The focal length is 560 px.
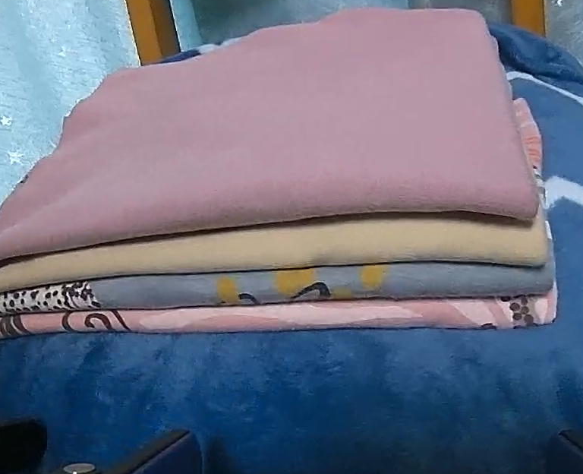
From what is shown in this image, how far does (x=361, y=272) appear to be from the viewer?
194 mm

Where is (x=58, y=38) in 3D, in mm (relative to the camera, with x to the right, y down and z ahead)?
(-246, -211, 537)

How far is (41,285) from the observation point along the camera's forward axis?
23.2cm

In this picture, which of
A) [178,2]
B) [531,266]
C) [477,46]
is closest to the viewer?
[531,266]

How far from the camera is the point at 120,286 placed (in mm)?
220

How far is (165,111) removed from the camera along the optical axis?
0.949 ft

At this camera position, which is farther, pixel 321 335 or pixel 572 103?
pixel 572 103

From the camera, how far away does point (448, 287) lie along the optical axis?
0.606 feet

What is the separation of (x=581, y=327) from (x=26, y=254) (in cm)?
22.6

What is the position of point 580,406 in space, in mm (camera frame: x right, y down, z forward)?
(87, 50, 152)

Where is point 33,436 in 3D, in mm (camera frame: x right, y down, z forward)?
(-93, 66, 178)

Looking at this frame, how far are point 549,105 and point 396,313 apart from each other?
8.40 inches

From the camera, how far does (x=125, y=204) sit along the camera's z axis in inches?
8.58

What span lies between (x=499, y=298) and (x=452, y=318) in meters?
0.018

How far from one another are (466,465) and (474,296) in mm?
62

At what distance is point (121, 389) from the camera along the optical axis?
19.6 cm

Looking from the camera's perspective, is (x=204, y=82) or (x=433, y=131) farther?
(x=204, y=82)

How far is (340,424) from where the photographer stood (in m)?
0.166

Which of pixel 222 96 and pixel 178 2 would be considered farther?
pixel 178 2

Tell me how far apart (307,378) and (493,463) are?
2.61 inches

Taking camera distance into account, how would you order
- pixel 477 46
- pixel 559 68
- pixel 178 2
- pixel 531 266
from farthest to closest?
pixel 178 2 > pixel 559 68 > pixel 477 46 > pixel 531 266

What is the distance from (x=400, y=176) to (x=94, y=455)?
14.0 cm

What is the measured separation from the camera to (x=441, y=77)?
0.777 feet
